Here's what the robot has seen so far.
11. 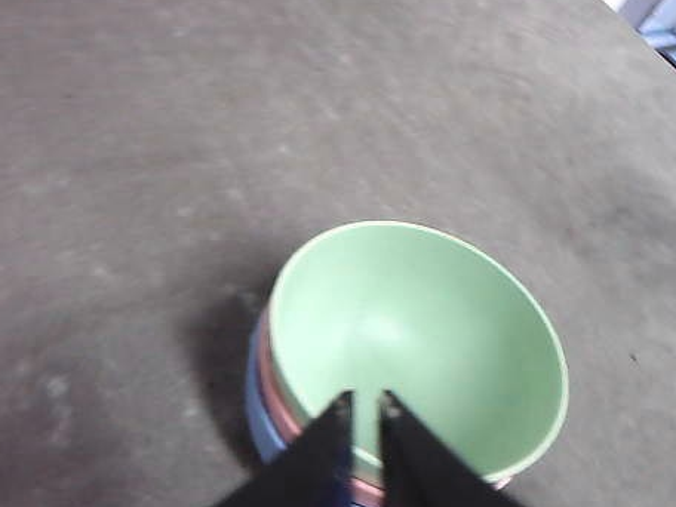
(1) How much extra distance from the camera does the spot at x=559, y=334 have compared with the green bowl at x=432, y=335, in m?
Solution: That's about 0.124 metres.
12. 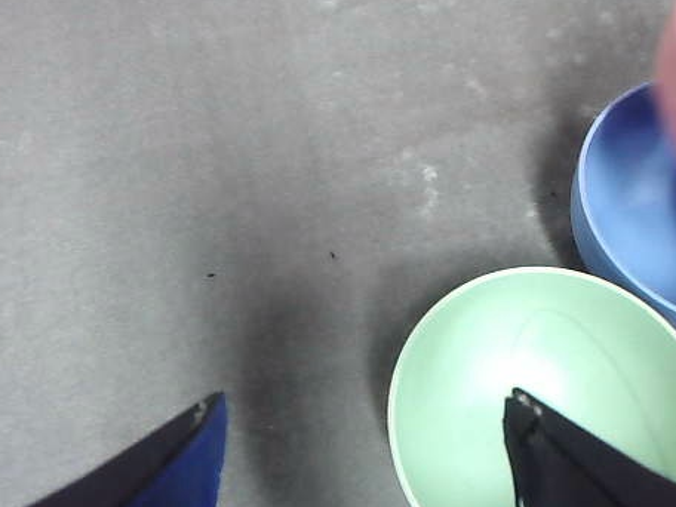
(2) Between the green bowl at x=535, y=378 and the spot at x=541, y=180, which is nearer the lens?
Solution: The green bowl at x=535, y=378 is nearer.
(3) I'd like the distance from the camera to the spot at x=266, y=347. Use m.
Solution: 0.392 metres from the camera.
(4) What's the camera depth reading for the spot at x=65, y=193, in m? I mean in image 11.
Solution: The depth is 0.446 metres.
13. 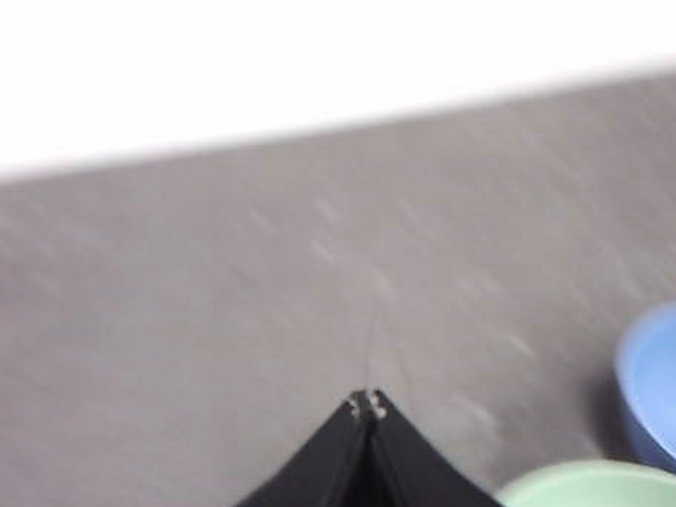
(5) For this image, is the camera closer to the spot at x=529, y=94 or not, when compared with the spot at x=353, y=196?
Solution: No.
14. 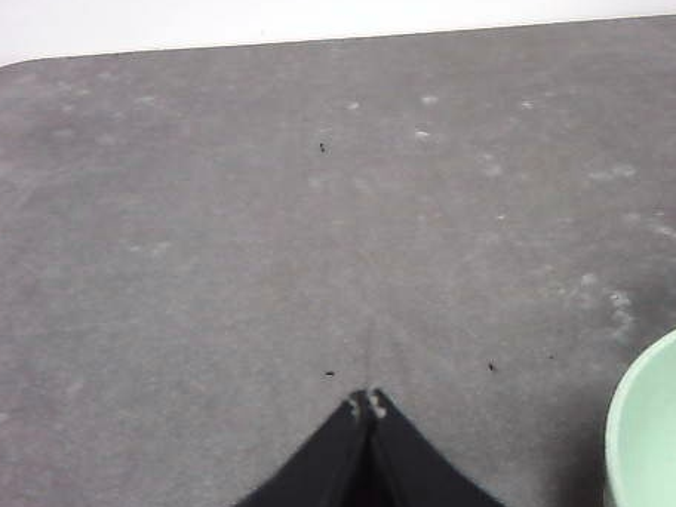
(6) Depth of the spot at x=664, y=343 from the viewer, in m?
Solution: Somewhere near 0.200 metres.
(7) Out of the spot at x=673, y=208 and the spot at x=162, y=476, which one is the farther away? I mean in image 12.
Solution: It would be the spot at x=673, y=208.
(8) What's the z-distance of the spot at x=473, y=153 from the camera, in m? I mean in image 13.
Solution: It's 0.750 metres away.
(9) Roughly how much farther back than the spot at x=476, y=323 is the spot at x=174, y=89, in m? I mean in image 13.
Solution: The gap is 0.270 metres.
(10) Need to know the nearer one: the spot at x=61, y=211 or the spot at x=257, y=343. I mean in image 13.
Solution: The spot at x=257, y=343 is closer to the camera.
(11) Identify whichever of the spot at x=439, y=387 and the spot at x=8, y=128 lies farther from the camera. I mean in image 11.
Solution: The spot at x=8, y=128 is the farther one.
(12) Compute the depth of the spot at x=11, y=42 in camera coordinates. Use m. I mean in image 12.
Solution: That's 0.489 metres.
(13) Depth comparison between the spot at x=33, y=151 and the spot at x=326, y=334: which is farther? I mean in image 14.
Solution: That's the spot at x=33, y=151.
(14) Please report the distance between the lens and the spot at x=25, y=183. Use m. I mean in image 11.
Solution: Roughly 0.440 metres from the viewpoint.
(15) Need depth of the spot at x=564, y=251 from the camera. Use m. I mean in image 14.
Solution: Maybe 0.380 metres.
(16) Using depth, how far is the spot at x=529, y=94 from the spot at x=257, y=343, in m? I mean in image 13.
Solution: About 0.527 metres.
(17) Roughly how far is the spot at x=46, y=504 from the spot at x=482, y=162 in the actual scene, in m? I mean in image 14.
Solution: About 0.349 metres.
